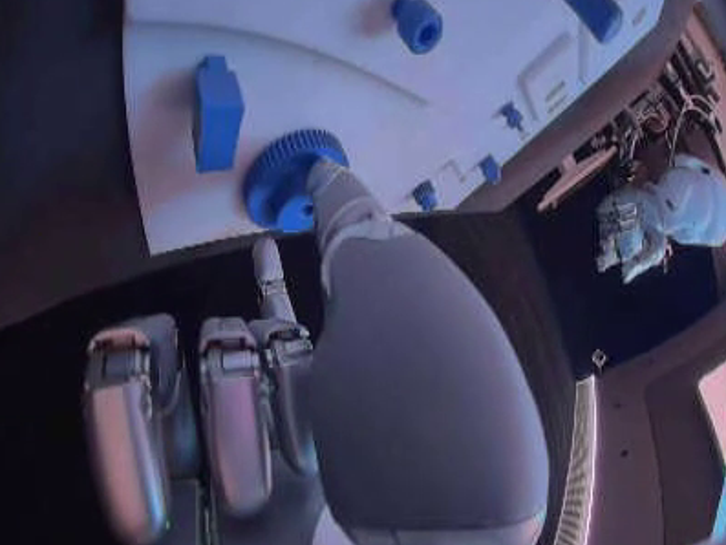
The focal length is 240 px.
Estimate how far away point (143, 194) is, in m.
0.089
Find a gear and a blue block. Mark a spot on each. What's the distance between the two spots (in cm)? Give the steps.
Gear: at (282, 176), depth ≈ 11.5 cm
Blue block: at (218, 114), depth ≈ 5.7 cm
Gap in the image plane ≈ 0.9 cm
Depth gap = 11.5 - 5.7 = 5.8 cm
Total distance = √(gap in the image plane² + depth gap²) = √(0.9² + 5.8²) = 5.9 cm
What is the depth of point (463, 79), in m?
0.110
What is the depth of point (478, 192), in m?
0.353
